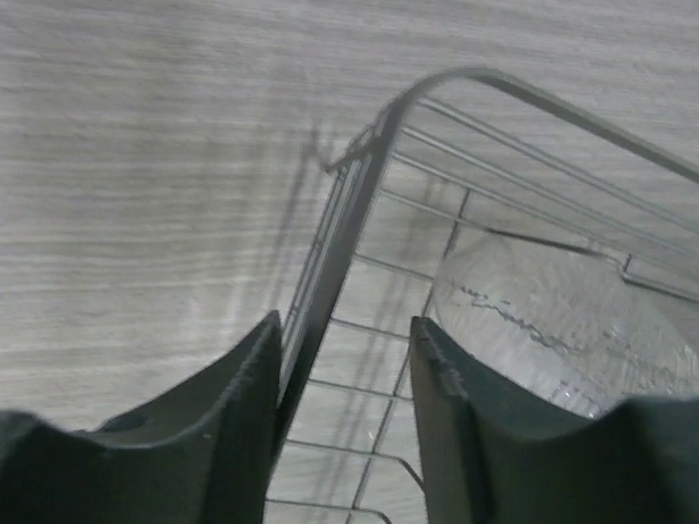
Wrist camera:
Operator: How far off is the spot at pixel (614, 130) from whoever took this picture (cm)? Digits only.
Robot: 27.7
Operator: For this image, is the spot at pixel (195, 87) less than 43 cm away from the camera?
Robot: Yep.
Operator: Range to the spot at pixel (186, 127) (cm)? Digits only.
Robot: 21.3
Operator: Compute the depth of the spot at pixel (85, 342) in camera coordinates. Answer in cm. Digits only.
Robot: 22.1
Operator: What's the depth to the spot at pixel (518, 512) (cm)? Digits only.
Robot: 5.8
